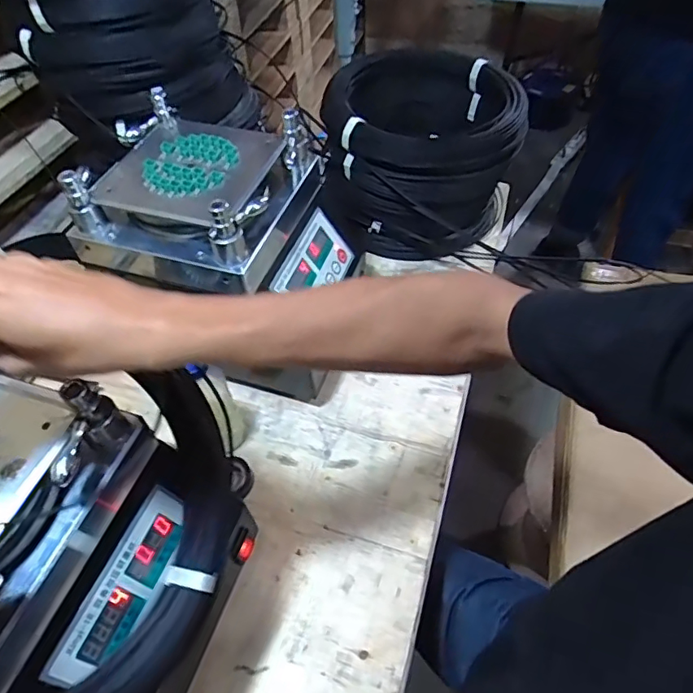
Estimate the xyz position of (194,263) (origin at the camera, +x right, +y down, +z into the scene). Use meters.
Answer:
(-0.157, -0.086, 0.534)

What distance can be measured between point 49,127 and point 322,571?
92.5 centimetres

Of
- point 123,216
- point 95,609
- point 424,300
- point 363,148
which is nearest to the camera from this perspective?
point 424,300

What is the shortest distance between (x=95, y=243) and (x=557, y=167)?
2.252 m

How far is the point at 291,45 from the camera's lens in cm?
187.6

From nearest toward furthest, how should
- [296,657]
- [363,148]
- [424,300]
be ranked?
[424,300] → [296,657] → [363,148]

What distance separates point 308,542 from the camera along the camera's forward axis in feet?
1.937

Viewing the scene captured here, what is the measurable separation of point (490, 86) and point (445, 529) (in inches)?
40.52

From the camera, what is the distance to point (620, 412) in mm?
303

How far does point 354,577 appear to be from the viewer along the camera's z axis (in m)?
0.566

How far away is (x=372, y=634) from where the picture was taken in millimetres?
530

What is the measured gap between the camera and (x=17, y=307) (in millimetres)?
276

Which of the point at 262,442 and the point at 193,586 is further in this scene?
the point at 262,442

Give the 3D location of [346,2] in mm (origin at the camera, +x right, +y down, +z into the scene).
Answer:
(-1, -1003, 1506)

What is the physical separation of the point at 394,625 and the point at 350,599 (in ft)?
0.171

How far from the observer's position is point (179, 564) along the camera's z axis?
42.3 centimetres

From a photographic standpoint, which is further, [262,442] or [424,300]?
[262,442]

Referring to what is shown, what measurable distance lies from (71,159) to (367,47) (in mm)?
1920

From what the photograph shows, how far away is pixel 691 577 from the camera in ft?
0.923

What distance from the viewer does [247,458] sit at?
2.146 feet

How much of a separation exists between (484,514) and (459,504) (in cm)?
7.0

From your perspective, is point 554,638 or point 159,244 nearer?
point 554,638

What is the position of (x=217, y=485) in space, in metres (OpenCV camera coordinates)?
(-0.107, 0.115, 0.428)
